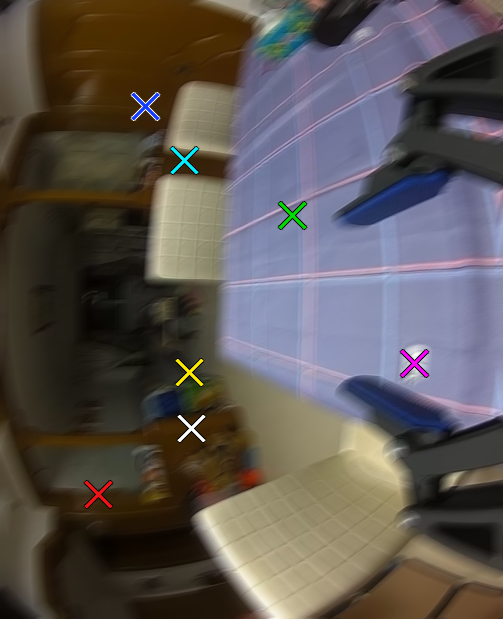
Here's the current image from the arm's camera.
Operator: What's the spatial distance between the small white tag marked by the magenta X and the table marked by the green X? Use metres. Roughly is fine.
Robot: 0.4
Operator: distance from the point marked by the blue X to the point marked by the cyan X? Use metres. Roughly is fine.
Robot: 0.6
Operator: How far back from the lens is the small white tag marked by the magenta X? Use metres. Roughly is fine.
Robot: 0.3
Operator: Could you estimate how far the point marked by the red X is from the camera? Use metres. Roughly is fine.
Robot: 1.8
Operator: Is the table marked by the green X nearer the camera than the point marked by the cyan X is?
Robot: yes
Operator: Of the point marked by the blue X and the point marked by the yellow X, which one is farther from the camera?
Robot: point marked by the yellow X
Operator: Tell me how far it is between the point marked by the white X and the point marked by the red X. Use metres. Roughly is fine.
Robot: 1.3
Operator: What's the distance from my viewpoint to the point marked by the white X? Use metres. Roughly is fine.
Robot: 2.2
